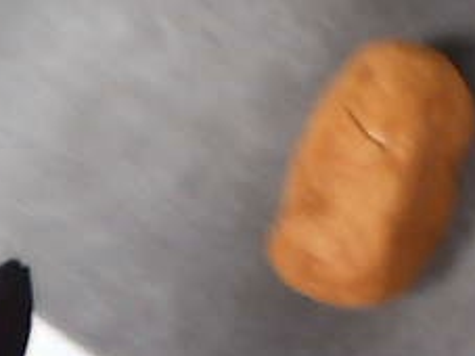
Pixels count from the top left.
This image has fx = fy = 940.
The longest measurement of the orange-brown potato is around 90mm.
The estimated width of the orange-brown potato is 56mm.
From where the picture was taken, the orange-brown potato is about 302mm away.
